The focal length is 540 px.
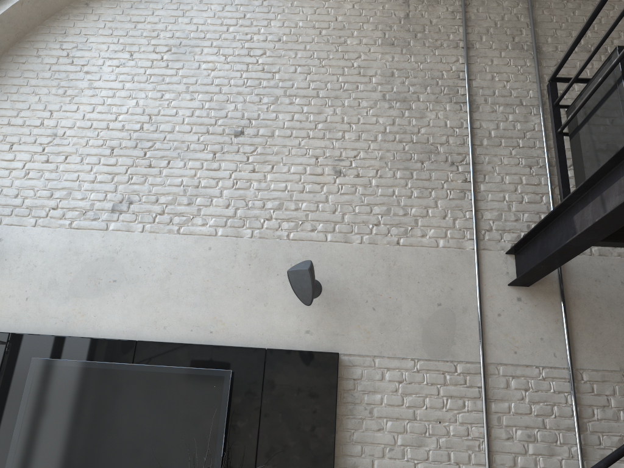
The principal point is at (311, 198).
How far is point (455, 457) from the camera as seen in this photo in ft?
11.1

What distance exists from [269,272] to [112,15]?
276cm

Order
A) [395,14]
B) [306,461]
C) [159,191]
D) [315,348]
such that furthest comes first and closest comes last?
[395,14] > [159,191] > [315,348] > [306,461]

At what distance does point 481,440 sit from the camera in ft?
11.2

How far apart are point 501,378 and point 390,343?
29.8 inches

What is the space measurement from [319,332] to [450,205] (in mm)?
1352

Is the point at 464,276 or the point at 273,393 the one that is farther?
the point at 464,276

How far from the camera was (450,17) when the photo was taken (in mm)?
4670

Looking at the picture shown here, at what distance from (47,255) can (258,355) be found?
1745 millimetres

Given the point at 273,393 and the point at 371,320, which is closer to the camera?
the point at 273,393

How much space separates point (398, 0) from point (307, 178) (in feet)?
6.20

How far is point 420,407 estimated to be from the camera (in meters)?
3.51

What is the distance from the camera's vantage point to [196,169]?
4.19 metres

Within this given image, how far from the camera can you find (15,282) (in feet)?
12.7

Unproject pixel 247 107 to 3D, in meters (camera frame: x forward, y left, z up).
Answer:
(4.39, 0.52, 0.74)

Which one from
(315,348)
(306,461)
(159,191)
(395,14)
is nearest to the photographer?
(306,461)

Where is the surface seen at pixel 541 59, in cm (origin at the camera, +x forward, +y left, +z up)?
(450, -191, 116)

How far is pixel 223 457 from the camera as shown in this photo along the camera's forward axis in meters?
3.34

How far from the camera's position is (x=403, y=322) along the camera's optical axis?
146 inches

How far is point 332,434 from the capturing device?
11.1 ft

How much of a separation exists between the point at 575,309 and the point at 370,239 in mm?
1482

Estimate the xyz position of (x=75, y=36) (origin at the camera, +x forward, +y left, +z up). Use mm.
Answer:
(4695, 2056, 1411)

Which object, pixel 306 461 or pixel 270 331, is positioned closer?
pixel 306 461
